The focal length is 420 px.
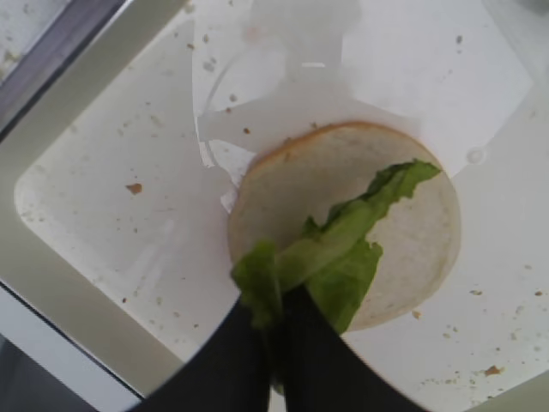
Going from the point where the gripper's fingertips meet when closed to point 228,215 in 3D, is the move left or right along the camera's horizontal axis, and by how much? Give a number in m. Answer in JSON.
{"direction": "left", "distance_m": 0.021}

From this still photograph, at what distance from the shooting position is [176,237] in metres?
0.191

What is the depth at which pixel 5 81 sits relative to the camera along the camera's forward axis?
150 millimetres

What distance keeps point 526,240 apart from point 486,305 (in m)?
0.035

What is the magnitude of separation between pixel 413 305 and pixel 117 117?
14.9 cm

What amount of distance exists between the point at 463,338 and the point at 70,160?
0.197 meters

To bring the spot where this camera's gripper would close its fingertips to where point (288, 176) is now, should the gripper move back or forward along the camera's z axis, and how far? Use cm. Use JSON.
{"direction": "forward", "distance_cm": 4.3}

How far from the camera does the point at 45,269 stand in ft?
0.634

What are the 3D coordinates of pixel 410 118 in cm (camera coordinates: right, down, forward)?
(5.2, -2.9, 16.3)

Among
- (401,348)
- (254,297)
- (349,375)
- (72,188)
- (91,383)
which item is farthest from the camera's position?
(91,383)

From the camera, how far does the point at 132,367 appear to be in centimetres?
20.1

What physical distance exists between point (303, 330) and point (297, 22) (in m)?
0.113

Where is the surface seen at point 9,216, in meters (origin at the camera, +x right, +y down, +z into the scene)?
(-0.121, 0.011, 0.190)

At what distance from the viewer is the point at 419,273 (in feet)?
0.574

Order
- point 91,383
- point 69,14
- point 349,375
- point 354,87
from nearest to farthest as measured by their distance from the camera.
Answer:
point 349,375 → point 69,14 → point 354,87 → point 91,383

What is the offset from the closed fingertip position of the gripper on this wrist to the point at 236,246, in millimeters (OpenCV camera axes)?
(-17, -11, 55)

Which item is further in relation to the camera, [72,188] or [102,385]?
[102,385]

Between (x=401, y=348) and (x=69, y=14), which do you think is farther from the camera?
(x=401, y=348)

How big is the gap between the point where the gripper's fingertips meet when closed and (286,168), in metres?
0.060

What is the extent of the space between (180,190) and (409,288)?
107mm

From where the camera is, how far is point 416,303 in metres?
0.182

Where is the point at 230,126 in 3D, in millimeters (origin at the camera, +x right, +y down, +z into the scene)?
(-19, -27, 170)

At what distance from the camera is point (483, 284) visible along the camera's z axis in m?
0.189

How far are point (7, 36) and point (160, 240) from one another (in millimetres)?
102

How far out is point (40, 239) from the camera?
0.197m

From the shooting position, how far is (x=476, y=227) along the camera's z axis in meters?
0.179

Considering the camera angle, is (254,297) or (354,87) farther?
(354,87)
